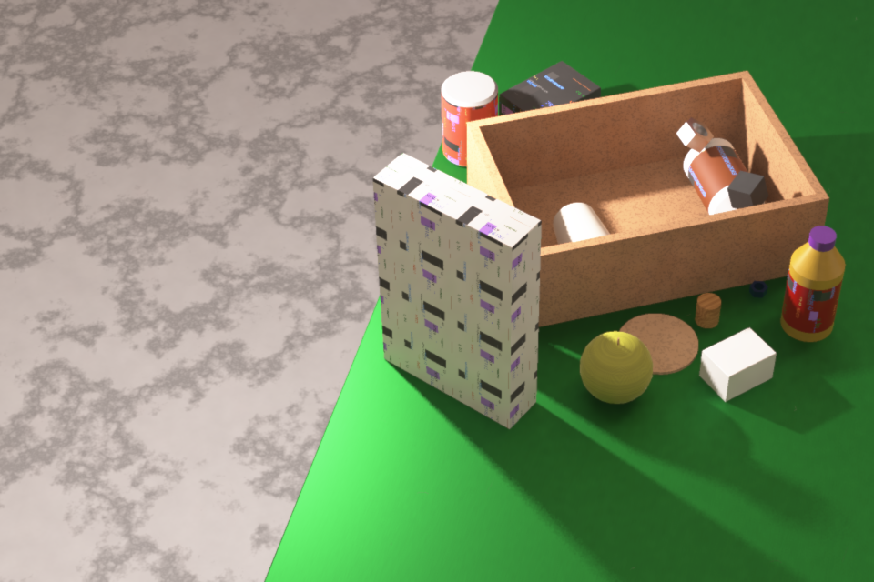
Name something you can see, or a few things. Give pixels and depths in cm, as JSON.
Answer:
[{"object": "coaster", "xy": [665, 341], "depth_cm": 207.6}, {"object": "nut", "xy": [695, 135], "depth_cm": 219.1}]

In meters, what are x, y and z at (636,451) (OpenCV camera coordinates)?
(0.226, 0.182, 1.961)

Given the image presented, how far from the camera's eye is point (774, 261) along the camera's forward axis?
213.2cm

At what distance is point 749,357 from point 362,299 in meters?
1.529

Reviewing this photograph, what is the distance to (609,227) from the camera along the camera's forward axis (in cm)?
222.2

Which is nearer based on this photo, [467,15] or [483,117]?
[483,117]

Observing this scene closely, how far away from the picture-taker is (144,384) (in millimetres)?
3292

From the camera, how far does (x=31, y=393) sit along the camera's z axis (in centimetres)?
328.1

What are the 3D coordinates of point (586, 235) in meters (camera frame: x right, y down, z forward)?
(0.182, -0.068, 2.107)

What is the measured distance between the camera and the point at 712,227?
2.062 m

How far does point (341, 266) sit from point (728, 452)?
1.653m

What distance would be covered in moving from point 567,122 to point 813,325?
0.415 meters

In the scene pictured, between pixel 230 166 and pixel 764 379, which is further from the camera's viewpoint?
pixel 230 166

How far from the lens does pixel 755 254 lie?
2.114 m

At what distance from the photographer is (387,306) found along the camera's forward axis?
199.8cm

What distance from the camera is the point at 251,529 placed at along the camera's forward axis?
3.041 m

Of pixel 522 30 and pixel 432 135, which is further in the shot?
pixel 432 135

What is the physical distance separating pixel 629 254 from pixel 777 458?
30.0 cm
